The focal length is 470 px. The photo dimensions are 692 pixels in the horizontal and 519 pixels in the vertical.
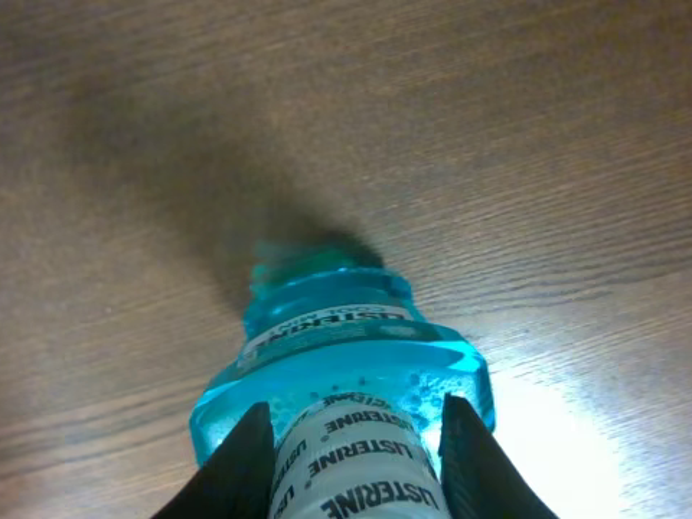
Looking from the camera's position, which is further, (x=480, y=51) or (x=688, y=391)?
(x=688, y=391)

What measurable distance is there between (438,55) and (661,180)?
0.14 m

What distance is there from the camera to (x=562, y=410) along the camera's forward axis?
0.26 m

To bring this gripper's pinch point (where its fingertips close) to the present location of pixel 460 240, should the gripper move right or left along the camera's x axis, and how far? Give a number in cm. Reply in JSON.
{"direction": "right", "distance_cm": 6.1}

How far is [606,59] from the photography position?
0.775 feet

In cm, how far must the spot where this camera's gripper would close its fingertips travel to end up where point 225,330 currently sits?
15.3

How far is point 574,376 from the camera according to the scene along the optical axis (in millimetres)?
261

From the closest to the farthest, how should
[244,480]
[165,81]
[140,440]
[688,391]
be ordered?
1. [244,480]
2. [165,81]
3. [140,440]
4. [688,391]

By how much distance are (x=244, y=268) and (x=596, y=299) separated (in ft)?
0.62

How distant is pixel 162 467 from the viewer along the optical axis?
24.3cm

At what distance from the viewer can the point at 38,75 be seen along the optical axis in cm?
20.9

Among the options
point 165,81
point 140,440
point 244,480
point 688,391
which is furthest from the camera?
point 688,391

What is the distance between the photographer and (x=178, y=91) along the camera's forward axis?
217mm

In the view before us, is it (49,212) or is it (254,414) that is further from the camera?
(49,212)

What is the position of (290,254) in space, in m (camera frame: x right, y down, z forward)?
(-0.028, -0.003, 0.233)

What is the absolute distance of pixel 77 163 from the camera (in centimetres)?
21.6

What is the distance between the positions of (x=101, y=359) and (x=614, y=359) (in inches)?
10.79

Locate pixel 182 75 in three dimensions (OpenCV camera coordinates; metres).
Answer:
(-0.076, -0.086, 0.216)

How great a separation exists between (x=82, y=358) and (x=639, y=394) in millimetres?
302

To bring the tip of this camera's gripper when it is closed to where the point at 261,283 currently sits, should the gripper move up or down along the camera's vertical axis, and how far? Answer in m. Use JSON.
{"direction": "up", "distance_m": 0.023}

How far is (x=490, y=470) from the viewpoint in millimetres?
67

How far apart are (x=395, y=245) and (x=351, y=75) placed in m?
0.09

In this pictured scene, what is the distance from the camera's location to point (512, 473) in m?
0.07

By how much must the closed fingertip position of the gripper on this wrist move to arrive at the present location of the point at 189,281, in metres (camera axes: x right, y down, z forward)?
(-0.076, -0.024, 0.135)

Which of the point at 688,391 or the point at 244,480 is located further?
the point at 688,391

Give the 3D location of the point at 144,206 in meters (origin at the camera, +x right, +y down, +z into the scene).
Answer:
(-0.097, -0.025, 0.223)

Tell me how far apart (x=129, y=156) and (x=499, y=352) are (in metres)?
0.21
